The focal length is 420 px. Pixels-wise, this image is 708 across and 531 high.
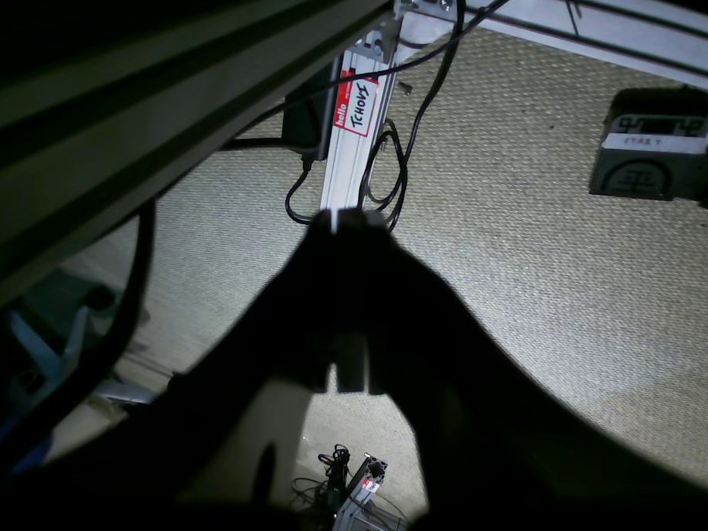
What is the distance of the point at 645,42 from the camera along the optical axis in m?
0.395

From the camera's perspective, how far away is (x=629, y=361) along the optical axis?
2.352 feet

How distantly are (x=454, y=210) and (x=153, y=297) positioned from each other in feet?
2.886

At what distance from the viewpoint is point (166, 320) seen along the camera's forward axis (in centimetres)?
121.9

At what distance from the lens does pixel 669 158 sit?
1.568ft

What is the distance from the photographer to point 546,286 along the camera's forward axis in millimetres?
685

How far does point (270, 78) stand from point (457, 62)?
37.3 cm

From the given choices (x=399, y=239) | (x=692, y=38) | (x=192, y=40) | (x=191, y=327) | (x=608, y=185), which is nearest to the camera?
(x=192, y=40)

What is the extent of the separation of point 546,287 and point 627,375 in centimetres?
23.2

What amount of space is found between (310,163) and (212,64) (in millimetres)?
521

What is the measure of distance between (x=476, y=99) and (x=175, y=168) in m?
0.466

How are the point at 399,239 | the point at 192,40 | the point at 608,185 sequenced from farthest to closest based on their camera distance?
1. the point at 399,239
2. the point at 608,185
3. the point at 192,40

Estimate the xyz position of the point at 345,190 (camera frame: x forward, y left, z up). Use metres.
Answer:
(0.645, 0.012, 0.114)

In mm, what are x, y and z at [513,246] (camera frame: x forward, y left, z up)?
(664, -251, 30)

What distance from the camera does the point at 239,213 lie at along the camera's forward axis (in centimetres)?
84.4

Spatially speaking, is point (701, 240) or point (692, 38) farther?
point (701, 240)

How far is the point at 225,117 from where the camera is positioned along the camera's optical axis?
0.209m

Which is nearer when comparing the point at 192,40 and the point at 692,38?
the point at 192,40

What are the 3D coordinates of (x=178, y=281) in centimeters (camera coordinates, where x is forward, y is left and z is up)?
(107.1, 44.2, -4.1)

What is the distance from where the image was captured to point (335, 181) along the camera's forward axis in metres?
0.642

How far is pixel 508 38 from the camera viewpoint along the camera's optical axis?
0.492m

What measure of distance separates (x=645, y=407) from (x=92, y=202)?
0.925 m

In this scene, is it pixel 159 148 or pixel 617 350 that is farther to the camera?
pixel 617 350
